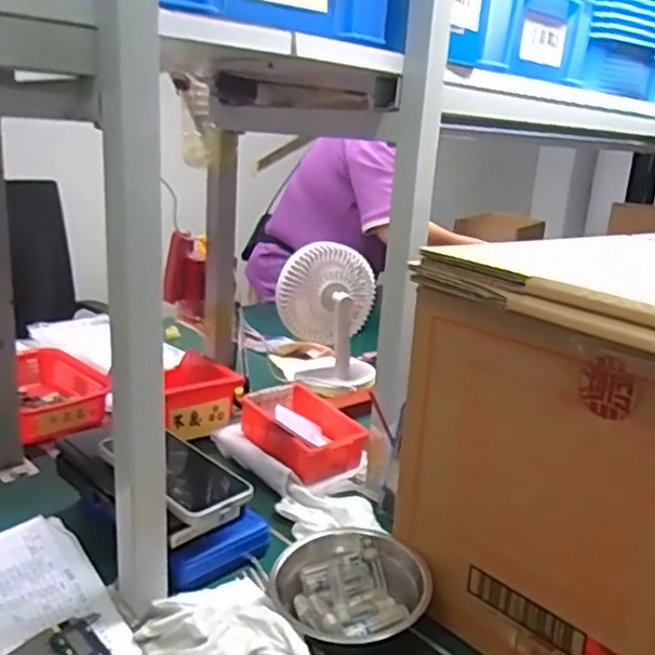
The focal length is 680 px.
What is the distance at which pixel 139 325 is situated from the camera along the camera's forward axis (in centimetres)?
49.2

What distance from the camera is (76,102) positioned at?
463 mm

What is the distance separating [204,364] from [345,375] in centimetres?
22.1

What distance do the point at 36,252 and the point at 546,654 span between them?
1352 millimetres

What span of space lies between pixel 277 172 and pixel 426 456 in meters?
1.054

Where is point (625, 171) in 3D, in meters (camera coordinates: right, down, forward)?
(1.137, -0.596, 2.581)

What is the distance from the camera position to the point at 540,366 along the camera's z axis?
0.463m

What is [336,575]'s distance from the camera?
0.566 m

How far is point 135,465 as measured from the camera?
1.714ft

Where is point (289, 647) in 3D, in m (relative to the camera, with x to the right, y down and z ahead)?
(-0.028, 0.232, 0.489)

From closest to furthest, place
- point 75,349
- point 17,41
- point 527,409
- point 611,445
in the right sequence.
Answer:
point 611,445
point 527,409
point 17,41
point 75,349

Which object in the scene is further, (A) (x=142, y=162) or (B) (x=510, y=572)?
(B) (x=510, y=572)

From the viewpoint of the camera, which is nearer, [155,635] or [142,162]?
[142,162]

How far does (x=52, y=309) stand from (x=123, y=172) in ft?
4.072

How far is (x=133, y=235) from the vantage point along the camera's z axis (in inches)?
18.37

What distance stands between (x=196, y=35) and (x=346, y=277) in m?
0.588

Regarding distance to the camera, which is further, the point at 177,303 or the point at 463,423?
the point at 177,303

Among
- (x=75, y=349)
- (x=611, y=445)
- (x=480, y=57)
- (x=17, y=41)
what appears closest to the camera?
(x=611, y=445)

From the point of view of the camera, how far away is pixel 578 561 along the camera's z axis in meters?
0.468

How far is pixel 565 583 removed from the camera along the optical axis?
1.570 ft

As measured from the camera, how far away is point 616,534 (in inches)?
17.43

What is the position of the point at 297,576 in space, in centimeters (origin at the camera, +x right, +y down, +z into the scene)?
(-2.5, 21.1, 57.2)

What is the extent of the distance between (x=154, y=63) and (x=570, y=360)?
1.101 ft
